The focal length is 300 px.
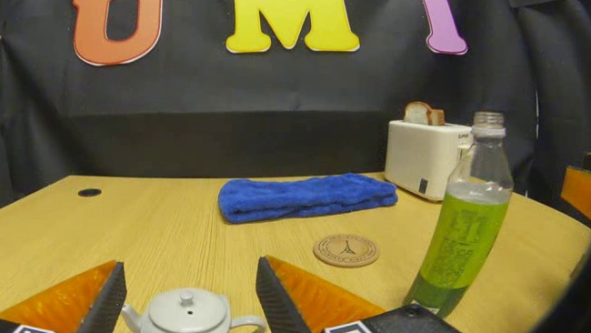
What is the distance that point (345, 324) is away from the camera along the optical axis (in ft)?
0.272

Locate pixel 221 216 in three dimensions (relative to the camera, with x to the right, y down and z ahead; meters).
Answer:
(-0.119, 0.095, 0.467)

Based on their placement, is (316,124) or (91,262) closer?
(91,262)

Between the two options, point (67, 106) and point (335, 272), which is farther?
point (67, 106)

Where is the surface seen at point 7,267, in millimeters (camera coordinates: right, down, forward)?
(-312, 152, 193)

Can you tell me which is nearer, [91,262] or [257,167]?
[91,262]

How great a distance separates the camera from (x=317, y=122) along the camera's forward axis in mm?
687

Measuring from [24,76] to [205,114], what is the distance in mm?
575

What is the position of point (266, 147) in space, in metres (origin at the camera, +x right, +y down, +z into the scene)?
(-0.067, -0.049, 0.682)

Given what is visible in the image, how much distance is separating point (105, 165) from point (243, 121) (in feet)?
1.241

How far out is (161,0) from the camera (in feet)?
1.892

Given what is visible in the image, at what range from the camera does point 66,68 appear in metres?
0.553

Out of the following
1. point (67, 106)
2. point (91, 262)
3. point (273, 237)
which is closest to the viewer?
point (91, 262)

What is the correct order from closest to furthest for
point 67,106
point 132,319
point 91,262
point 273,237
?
point 132,319 → point 91,262 → point 273,237 → point 67,106

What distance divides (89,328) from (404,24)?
0.867 metres

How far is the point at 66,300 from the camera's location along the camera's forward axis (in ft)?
0.249

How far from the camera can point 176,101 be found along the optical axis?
0.623 m

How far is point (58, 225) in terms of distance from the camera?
0.337m

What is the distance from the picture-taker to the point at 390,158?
655mm

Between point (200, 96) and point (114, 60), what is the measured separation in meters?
0.262

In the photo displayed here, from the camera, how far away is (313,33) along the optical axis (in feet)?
2.126

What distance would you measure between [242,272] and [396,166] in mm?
451

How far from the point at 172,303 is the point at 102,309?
73mm
